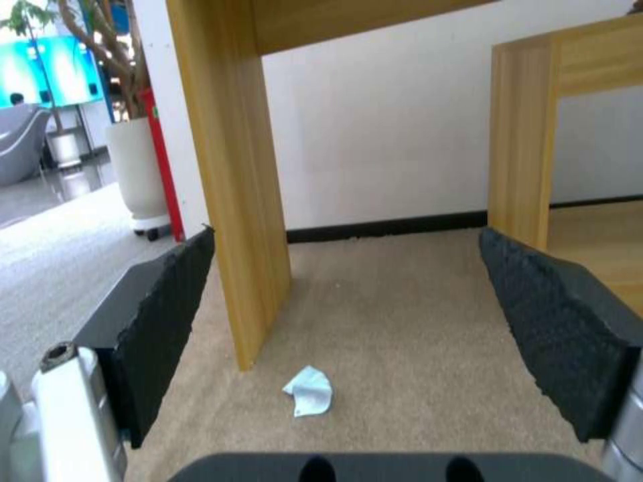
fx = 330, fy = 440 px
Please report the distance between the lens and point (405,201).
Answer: 1.31 m
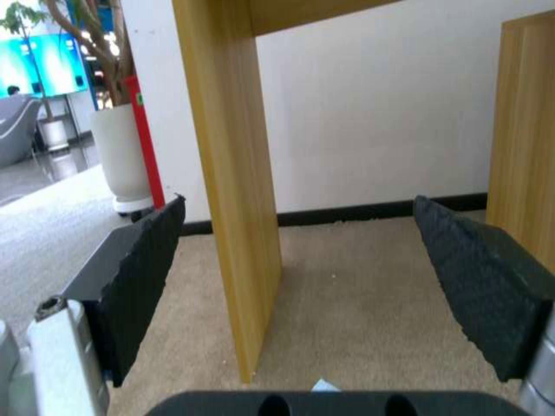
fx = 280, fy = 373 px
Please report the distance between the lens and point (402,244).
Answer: 1.00 m
